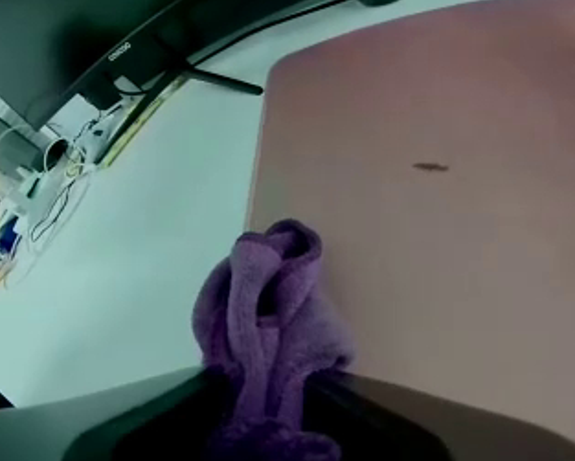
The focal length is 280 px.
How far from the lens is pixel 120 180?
0.34 metres

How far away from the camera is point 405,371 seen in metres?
0.11

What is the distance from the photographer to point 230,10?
1.240 feet

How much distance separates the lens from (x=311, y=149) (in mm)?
207

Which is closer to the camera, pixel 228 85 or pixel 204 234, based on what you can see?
pixel 204 234

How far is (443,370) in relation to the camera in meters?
0.11

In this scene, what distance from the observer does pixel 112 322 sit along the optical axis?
8.38 inches

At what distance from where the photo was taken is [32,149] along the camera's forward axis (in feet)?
1.99

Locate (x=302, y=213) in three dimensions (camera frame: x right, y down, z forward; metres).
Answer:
(0.010, -0.011, 0.180)

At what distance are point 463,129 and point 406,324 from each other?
130 mm

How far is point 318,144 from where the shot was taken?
8.15 inches

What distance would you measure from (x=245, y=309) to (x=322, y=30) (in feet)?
1.21

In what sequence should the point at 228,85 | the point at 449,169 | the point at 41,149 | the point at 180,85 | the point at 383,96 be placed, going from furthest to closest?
the point at 41,149, the point at 180,85, the point at 228,85, the point at 383,96, the point at 449,169

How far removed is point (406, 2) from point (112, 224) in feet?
1.49

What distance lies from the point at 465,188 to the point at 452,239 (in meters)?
0.03

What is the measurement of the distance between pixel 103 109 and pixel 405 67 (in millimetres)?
606

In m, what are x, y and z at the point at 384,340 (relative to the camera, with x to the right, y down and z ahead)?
(0.046, 0.051, 0.122)

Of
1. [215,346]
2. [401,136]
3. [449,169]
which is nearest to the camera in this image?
[215,346]

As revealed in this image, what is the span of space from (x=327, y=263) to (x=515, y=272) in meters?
0.10

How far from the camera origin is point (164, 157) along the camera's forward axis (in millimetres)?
312

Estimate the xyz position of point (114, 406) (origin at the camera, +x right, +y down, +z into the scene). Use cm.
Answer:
(-4.3, 4.5, 5.6)

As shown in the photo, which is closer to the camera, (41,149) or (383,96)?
(383,96)

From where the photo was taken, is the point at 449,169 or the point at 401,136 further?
the point at 401,136
